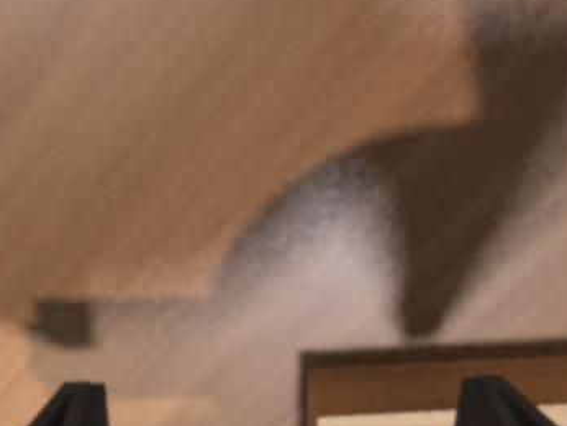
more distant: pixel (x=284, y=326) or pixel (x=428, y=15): Pixel (x=284, y=326)
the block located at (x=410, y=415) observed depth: 12.4 centimeters
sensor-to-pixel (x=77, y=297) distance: 12.2 centimeters
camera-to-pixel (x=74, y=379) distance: 13.0 centimeters
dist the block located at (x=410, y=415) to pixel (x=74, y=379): 5.8 centimeters
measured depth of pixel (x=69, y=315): 12.4 centimeters
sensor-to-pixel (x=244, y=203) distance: 11.8 centimeters
